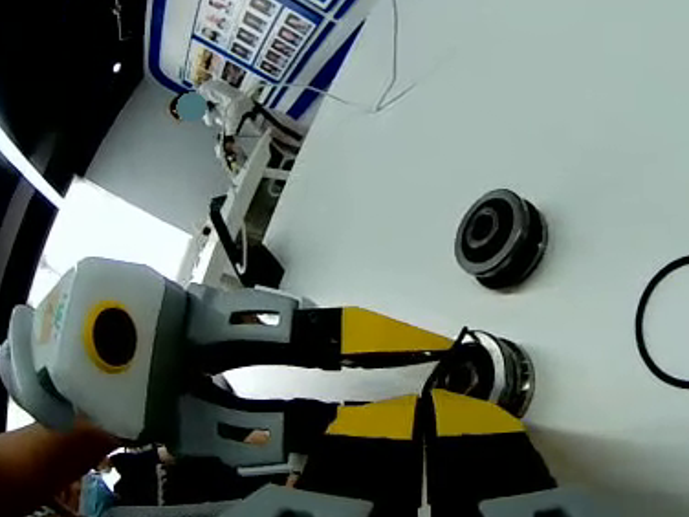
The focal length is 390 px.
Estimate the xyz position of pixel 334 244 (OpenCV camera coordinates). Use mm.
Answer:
(-10, -14, 391)

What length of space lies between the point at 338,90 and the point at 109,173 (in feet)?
13.579

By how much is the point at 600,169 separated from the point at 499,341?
0.087 metres

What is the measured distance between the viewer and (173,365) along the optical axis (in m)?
0.164

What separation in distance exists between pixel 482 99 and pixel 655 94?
0.140 meters

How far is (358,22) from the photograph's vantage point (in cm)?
253.0

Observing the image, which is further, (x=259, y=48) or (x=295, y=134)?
(x=259, y=48)

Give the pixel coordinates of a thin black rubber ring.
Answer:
[460, 349]

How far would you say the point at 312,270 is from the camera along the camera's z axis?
0.423 meters

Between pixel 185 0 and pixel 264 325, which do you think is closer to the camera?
pixel 264 325

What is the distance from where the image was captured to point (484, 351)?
0.138 m

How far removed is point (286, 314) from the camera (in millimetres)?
167

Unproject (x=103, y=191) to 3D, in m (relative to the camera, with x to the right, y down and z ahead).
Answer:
(-2.803, -0.641, 3.775)

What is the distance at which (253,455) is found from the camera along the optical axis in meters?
0.143

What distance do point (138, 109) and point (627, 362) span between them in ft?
16.187

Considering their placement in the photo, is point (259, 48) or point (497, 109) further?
point (259, 48)

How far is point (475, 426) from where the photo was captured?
0.086m

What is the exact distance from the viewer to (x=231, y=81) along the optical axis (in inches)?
143.72
